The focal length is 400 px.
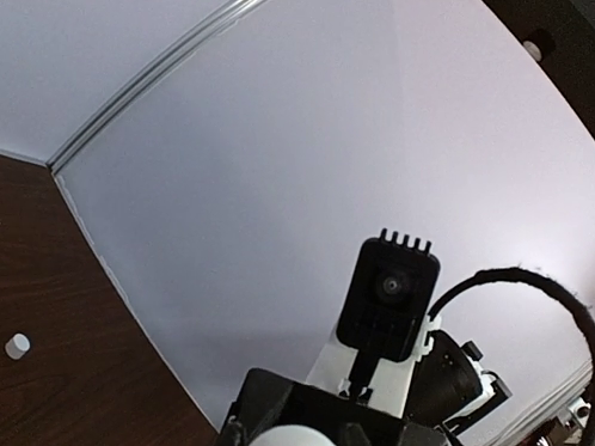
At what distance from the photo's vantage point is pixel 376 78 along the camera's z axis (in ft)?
2.422

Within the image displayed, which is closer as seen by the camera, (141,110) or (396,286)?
(396,286)

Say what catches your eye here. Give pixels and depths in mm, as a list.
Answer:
- small white cylinder [17, 346]: 371 mm

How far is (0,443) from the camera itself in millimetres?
283

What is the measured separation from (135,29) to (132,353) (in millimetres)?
583

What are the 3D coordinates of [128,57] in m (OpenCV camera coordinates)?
(-0.333, -0.329, 0.705)

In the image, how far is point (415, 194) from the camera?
28.06 inches

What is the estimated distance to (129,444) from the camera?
45.0 cm

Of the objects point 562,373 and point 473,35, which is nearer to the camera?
point 562,373

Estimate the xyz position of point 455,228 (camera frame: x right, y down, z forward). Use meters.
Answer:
(0.290, 0.010, 0.698)

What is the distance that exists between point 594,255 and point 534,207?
6.70 inches

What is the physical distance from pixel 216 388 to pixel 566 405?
2.287ft

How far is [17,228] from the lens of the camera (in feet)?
1.734

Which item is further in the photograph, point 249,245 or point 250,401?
point 249,245

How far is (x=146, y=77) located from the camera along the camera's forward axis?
77.0cm

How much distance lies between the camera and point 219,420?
687mm

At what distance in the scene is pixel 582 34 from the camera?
1749 millimetres

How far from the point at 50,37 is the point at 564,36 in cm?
254.8
